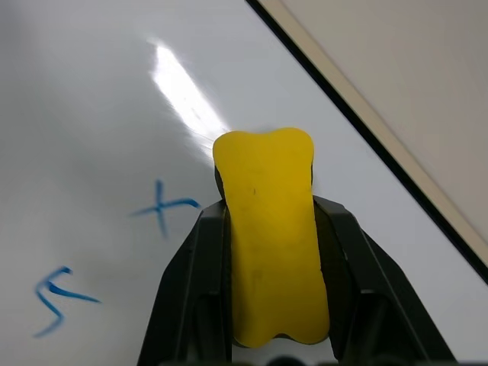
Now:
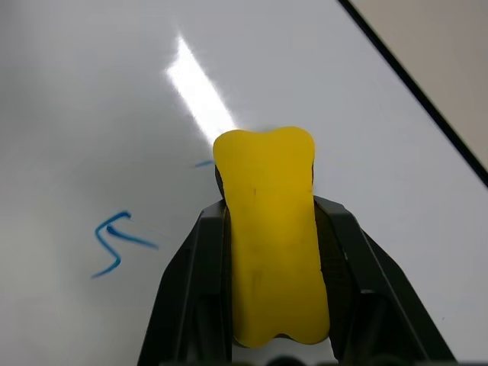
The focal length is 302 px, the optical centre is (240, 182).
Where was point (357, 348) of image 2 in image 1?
on the gripper
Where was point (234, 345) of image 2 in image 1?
on the gripper
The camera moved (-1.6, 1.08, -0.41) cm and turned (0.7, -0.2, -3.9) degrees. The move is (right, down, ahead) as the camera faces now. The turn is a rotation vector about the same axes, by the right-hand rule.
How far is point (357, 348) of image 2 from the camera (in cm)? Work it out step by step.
Same point in image 1: it moves with the camera, so can't triangulate
Depth ≈ 6.7 cm
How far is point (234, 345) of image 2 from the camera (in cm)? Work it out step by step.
Same point in image 1: it moves with the camera, so can't triangulate
Depth ≈ 9.4 cm
